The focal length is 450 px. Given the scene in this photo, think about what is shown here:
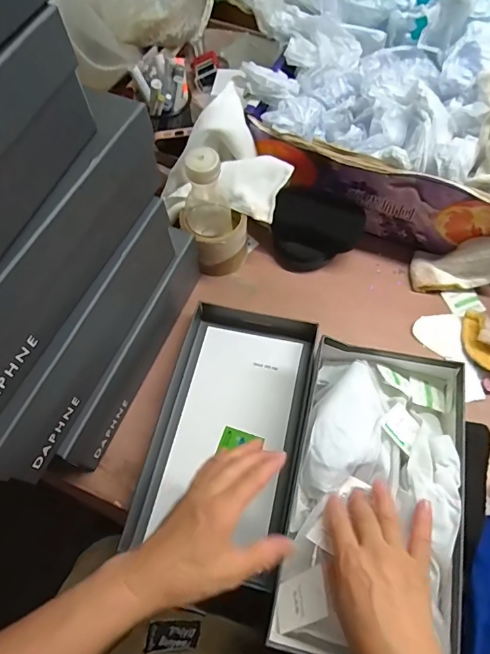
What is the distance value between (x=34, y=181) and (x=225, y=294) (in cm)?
33.8

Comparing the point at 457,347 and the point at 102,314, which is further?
the point at 457,347

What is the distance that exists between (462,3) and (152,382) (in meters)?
0.610

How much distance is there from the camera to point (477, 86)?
0.579 meters

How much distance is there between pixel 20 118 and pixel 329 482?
1.284 ft

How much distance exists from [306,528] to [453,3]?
0.649 metres

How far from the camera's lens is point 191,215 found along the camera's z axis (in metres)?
0.608

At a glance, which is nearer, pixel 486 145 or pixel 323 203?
pixel 486 145

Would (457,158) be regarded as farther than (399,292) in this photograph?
No

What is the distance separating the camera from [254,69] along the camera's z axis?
0.564 m

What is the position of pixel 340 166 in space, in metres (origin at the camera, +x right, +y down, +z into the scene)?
(0.122, -0.205, 0.573)

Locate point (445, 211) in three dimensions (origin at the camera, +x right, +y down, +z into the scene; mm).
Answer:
(252, -145, 564)

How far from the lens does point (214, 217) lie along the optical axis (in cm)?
62.1

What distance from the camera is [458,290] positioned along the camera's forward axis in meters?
0.612

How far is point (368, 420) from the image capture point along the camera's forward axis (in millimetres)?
462

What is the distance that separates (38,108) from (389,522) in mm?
426

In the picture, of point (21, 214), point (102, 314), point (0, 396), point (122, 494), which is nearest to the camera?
point (21, 214)

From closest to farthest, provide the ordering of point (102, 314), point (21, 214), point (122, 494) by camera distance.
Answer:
point (21, 214) → point (102, 314) → point (122, 494)

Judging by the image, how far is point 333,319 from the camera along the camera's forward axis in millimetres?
603

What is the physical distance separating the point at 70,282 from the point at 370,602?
35.4 centimetres

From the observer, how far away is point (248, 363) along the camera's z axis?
584 mm

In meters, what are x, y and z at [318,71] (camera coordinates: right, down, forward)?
(0.098, -0.340, 0.598)

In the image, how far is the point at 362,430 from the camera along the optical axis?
0.456m
